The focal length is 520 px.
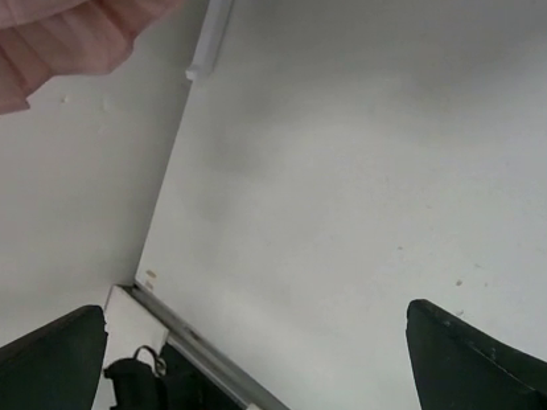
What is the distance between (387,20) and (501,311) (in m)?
0.328

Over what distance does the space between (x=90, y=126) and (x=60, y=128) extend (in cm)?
4.5

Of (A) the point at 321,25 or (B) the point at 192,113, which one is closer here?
(A) the point at 321,25

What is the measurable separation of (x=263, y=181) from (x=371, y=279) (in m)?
0.213

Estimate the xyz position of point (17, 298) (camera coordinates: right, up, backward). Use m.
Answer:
(-0.396, -0.144, -0.796)

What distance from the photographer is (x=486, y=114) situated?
18.46 inches

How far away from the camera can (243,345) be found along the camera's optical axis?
64.4cm

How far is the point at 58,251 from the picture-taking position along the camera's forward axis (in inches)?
32.16

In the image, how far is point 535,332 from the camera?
1.322 feet

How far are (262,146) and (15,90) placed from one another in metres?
0.348

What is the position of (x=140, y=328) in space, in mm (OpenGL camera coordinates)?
(-210, -196, -814)

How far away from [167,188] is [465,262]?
51.7 centimetres

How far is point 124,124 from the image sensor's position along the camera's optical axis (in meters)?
0.831

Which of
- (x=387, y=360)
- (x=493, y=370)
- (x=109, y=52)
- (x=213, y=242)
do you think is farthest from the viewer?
(x=213, y=242)

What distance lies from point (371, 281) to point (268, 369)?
0.177 m

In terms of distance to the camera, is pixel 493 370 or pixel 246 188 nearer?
pixel 493 370

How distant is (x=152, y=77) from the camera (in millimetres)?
838

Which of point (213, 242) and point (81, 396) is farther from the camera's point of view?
point (213, 242)

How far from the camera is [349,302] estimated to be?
1.768 ft

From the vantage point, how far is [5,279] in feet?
2.545

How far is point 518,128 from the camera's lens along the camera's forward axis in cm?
44.5

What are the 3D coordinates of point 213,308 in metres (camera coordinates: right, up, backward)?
(-0.081, -0.141, -0.701)

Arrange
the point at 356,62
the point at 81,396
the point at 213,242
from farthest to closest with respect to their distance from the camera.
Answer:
1. the point at 213,242
2. the point at 356,62
3. the point at 81,396
